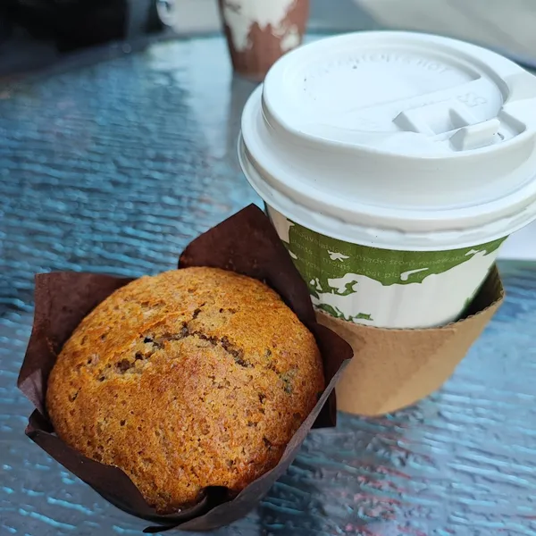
From this vantage point, how far off is the brown paper muffin wrapper at (x=90, y=290) in inches? Answer: 9.9 inches
Is the point at (x=449, y=165) further away from the camera than the point at (x=238, y=260)? Answer: nope
From the camera, how far is the muffin at (x=186, y=383) in inches? Answer: 8.4 inches
Give the depth of the point at (x=118, y=301) relative to the camera. In inches, please. Answer: 9.4 inches
Distance, the muffin at (x=186, y=383) to the brown paper muffin wrapper at (x=90, y=290) in inches? Answer: 2.1 inches
the depth at the point at (x=297, y=96) in inches? Answer: 9.3 inches
I want to know how far the point at (x=297, y=96) is from the point at (x=118, y=301). In inches, please. Answer: 3.0 inches
